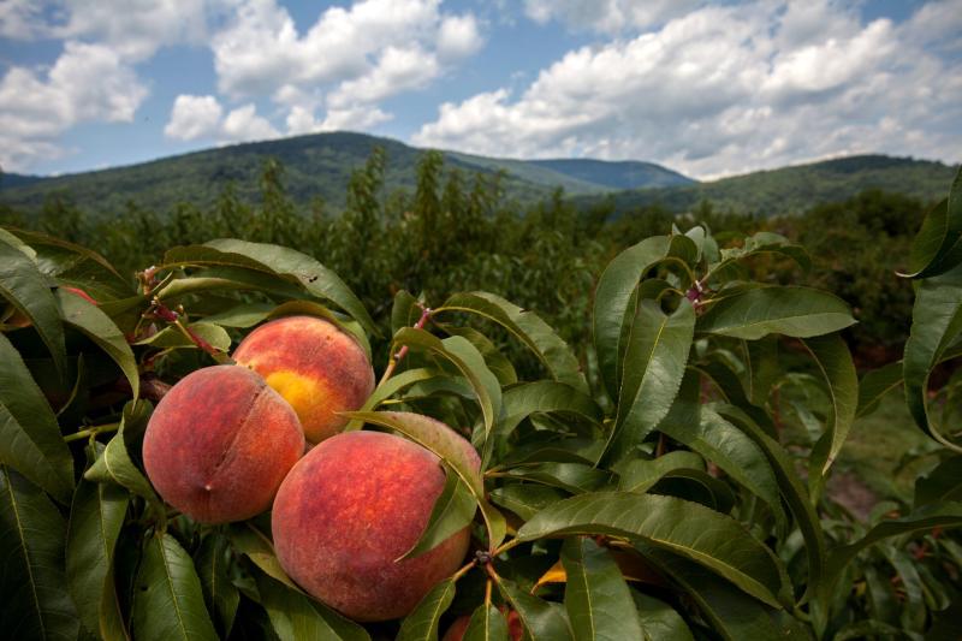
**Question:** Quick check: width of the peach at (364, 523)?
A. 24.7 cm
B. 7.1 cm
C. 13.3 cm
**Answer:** B

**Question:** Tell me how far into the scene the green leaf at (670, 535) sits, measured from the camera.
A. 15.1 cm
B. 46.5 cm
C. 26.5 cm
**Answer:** C

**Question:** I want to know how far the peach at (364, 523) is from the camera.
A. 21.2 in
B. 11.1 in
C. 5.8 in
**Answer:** B

